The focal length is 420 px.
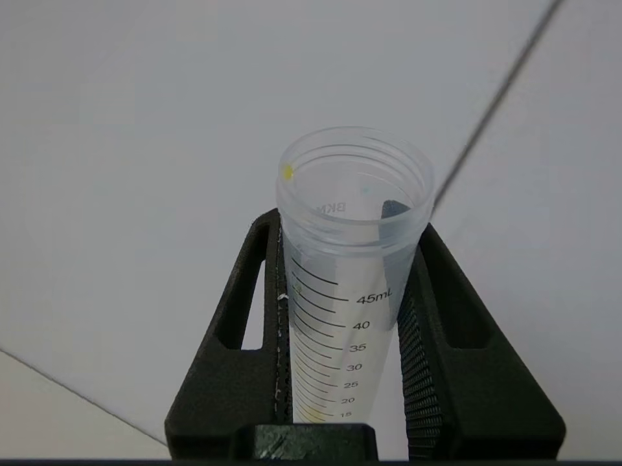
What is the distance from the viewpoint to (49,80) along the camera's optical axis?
26.3cm

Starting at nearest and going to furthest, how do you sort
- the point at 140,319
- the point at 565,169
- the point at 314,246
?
the point at 314,246
the point at 565,169
the point at 140,319

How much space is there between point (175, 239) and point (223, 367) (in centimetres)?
19.2

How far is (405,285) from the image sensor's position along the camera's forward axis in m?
0.147

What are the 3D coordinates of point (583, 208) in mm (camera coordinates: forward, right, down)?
(211, 135, -12)

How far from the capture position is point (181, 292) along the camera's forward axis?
0.981 ft

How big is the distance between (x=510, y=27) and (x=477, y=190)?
77 millimetres

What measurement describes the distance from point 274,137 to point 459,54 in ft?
0.339

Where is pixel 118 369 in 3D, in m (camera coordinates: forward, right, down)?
(0.348, -0.162, 0.114)

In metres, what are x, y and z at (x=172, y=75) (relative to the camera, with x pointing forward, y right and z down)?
(0.242, -0.080, -0.091)

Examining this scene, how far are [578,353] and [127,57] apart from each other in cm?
31.3

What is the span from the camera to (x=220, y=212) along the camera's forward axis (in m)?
0.267

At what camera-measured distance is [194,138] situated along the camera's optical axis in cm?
25.2

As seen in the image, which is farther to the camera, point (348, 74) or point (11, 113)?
point (11, 113)

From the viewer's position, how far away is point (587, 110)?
0.634ft

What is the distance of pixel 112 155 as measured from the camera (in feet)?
0.890

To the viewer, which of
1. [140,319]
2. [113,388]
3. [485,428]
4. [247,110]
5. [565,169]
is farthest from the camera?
[113,388]

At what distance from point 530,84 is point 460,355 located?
145mm

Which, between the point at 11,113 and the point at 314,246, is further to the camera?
the point at 11,113

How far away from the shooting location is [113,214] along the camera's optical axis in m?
0.288

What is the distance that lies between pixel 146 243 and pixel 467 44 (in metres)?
0.229

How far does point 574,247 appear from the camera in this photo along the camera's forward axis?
0.726ft
